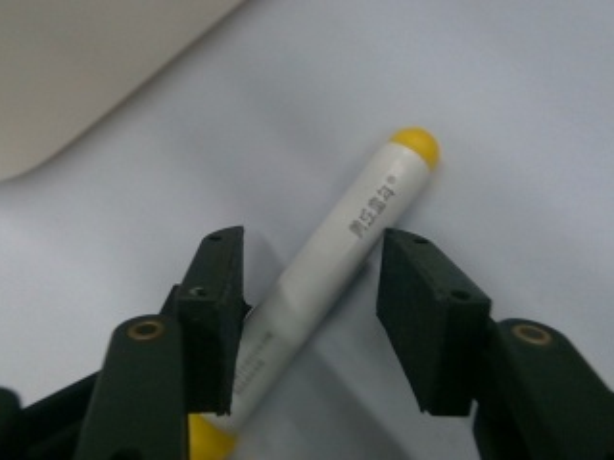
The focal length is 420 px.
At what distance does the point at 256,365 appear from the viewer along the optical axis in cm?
10.0

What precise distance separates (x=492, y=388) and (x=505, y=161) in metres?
0.08

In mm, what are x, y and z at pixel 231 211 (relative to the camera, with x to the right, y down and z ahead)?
(-22, -5, 117)

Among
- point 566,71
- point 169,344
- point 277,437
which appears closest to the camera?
point 169,344

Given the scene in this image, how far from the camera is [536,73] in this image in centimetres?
13.4

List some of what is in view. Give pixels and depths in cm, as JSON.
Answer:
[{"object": "white marker", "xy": [344, 252], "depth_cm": 10.2}]

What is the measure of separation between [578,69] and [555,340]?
10.6 cm

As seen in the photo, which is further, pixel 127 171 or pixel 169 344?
pixel 127 171

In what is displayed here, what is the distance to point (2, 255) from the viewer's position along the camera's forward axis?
112 mm

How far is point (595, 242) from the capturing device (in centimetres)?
11.9

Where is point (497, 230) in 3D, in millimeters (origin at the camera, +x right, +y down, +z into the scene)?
(52, 0, 119)

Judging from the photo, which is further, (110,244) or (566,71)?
(566,71)

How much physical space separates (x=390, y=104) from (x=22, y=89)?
0.10 metres

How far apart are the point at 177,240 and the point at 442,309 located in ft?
0.25

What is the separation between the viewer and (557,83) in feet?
0.44

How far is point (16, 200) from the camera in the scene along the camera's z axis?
11.6cm

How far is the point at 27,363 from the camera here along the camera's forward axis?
10.4 centimetres

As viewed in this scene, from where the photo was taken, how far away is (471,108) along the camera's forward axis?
0.13 meters
